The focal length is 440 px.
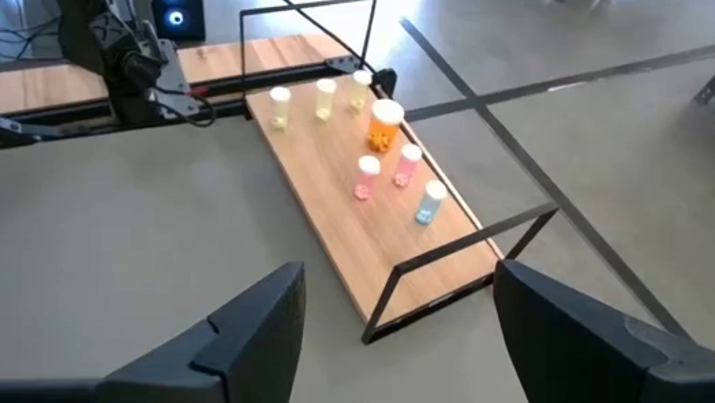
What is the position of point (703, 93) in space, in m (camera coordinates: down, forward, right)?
(-0.636, 2.562, 2.043)

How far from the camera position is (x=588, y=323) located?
7.1 centimetres

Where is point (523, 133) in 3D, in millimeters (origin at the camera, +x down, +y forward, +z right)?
(-332, 2156, 809)

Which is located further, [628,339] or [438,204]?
[438,204]

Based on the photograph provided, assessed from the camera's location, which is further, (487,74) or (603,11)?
(603,11)

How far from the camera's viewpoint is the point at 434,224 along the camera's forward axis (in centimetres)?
58.4

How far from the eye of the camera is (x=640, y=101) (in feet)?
8.121

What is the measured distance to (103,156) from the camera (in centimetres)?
62.2

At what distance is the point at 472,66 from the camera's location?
2.444m

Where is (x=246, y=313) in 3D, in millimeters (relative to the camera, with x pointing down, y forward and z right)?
(20, 78, -19)

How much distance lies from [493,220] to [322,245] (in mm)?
1368

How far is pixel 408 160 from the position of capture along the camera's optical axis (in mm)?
572

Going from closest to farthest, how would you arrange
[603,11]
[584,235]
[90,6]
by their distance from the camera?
[90,6]
[584,235]
[603,11]

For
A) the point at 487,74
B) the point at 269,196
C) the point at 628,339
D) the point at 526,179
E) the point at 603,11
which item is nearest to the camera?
the point at 628,339

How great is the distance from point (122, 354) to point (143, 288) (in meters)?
0.076

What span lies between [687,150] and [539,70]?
872 millimetres

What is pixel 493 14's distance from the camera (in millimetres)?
2833

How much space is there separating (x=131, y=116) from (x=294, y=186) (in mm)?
266

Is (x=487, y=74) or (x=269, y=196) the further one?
(x=487, y=74)

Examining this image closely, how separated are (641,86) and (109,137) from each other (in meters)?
2.866

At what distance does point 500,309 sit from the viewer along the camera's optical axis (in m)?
0.102

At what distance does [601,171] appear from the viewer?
206.9 cm

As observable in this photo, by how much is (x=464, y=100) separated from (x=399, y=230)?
5.980ft
